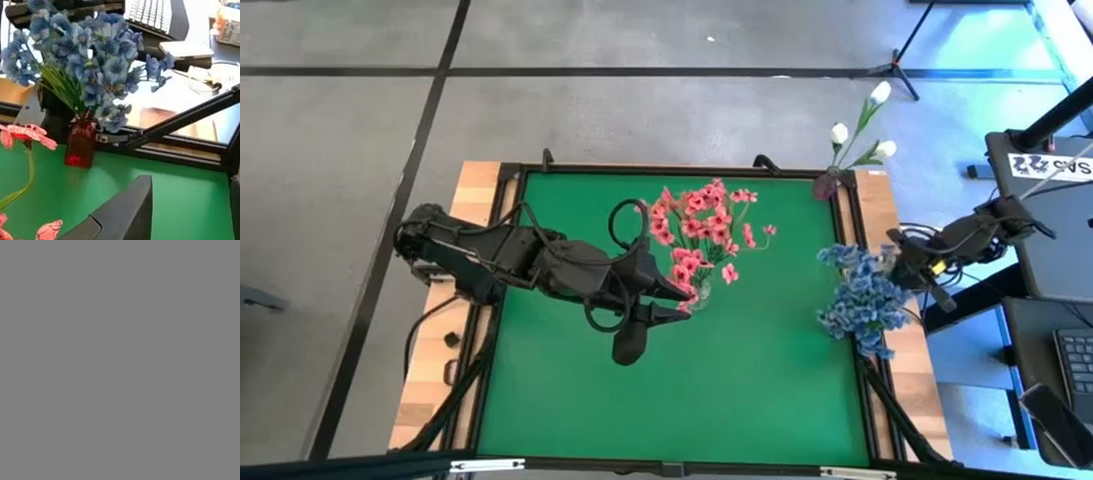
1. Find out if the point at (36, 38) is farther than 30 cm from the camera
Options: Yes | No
Yes
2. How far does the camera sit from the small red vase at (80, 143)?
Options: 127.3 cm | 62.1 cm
62.1 cm
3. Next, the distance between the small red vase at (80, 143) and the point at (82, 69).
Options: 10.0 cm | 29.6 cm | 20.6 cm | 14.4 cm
20.6 cm
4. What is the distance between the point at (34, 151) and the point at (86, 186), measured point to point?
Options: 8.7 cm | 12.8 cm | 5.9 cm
12.8 cm
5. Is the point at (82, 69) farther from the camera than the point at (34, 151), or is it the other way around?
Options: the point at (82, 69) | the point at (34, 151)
the point at (34, 151)
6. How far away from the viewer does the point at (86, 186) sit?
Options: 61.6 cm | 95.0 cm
61.6 cm
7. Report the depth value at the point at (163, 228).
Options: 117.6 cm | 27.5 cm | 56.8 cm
56.8 cm
